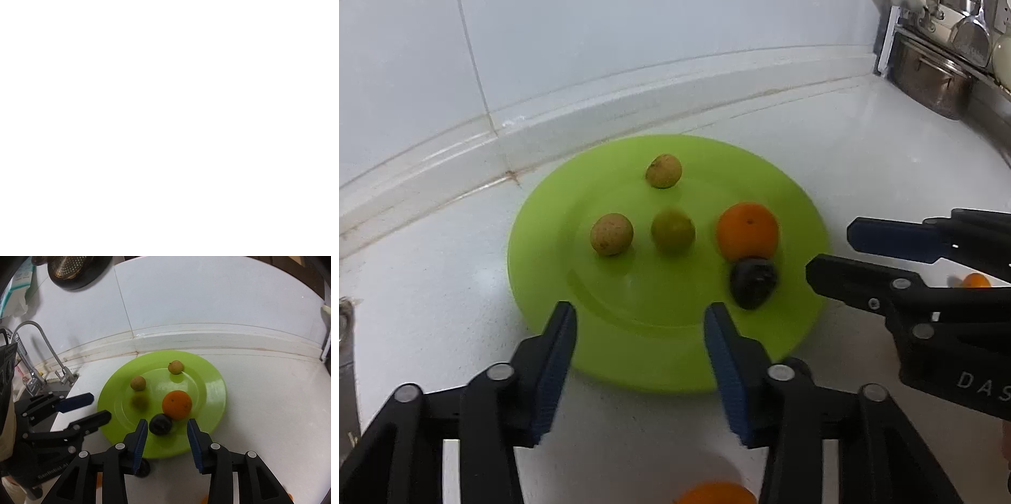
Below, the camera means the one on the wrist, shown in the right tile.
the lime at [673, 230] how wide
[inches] 1.1 inches
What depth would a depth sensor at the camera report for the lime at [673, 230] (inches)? 8.2 inches
